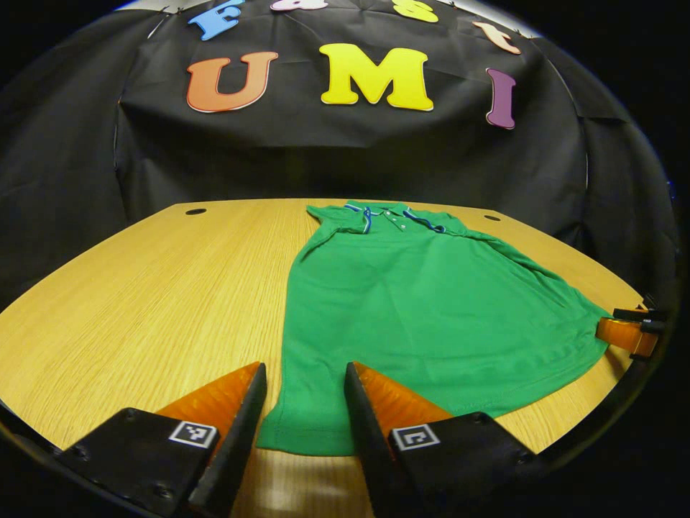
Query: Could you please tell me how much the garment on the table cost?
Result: Can't tell from the photo
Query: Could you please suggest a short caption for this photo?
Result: Robot grippers with a garment on a table
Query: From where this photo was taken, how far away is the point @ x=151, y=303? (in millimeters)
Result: ~169 mm
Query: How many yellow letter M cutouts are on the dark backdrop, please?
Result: There is one yellow letter M on the backdrop.
